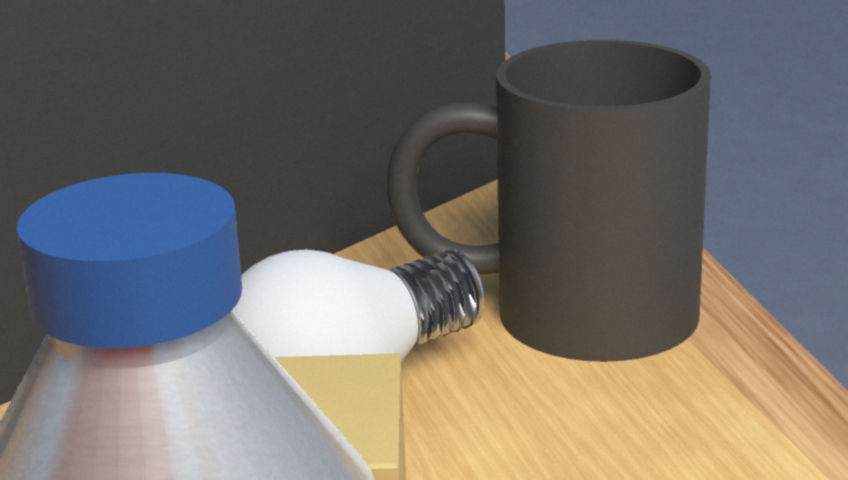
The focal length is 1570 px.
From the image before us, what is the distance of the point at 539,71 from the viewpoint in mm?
526

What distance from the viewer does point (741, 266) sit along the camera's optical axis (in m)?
2.537

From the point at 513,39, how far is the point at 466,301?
126.45 inches

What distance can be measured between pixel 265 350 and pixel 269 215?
32.5 centimetres

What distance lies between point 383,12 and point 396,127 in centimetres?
4.6

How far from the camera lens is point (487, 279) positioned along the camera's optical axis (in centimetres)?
56.2

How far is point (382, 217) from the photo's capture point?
60.0cm

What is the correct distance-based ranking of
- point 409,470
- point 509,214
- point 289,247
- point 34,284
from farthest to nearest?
point 289,247 → point 509,214 → point 409,470 → point 34,284

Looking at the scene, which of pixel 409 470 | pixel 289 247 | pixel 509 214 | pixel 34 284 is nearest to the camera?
pixel 34 284

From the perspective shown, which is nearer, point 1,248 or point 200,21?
point 1,248

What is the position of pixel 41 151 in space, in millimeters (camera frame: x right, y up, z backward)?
(-117, 27, -478)

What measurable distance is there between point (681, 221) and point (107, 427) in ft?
1.013

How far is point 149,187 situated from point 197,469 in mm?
42

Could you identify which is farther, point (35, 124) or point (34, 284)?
point (35, 124)

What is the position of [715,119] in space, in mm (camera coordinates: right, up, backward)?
(584, 241, -3142)

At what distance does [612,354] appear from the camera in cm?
50.5

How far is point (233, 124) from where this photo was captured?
1.746 ft

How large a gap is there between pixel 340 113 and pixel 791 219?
2228 millimetres

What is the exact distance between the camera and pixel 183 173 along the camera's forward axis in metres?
0.522

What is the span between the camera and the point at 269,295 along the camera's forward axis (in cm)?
44.7

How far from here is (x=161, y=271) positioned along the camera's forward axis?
8.17 inches

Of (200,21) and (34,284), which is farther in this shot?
(200,21)

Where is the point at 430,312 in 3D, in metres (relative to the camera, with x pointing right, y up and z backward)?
(0.002, -0.022, -0.477)
